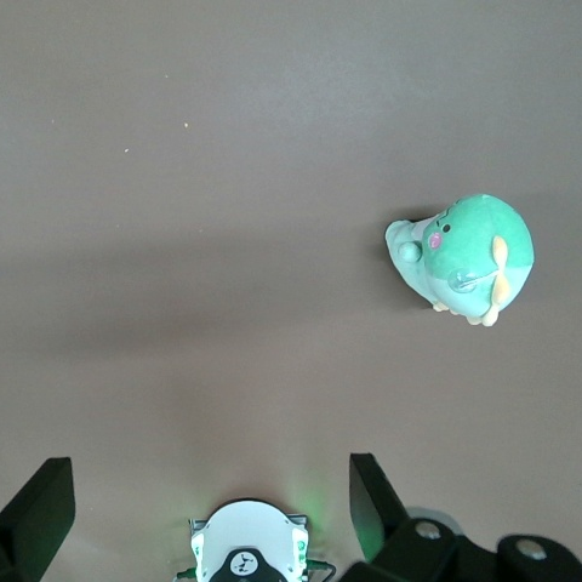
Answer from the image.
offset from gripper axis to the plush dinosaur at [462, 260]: 0.227 metres right / 0.058 metres up
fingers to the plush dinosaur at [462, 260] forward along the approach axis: 0.296 metres
